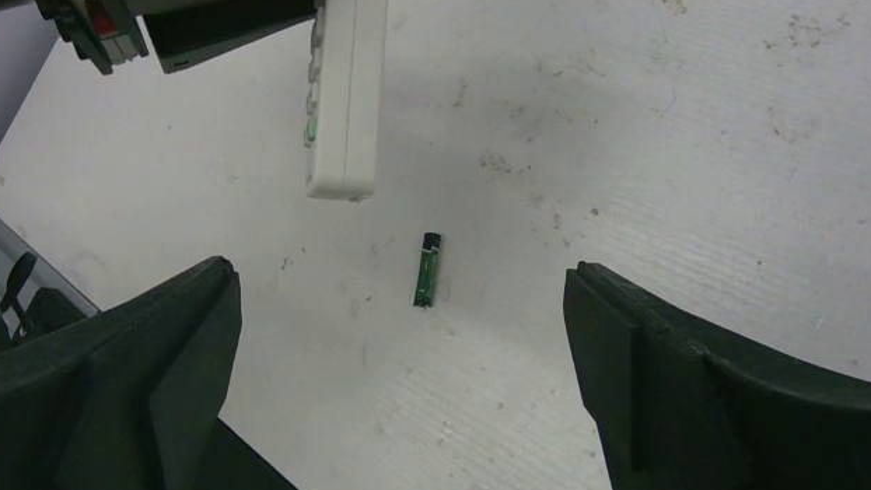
**Viewed upside down, would the remote look lower in the photo than the blackish battery at (427, 268)?**
Yes

**Assuming identical actual sizes, which would cover fewer pixels: the blackish battery at (427, 268) or the remote?**
The blackish battery

**Considering only the remote and the blackish battery at (427, 268), is the remote in the background or the foreground?**
The foreground

**Counting pixel rows from the top of the image, which of the blackish battery at (427, 268) or the remote has the lower row index?**
The remote

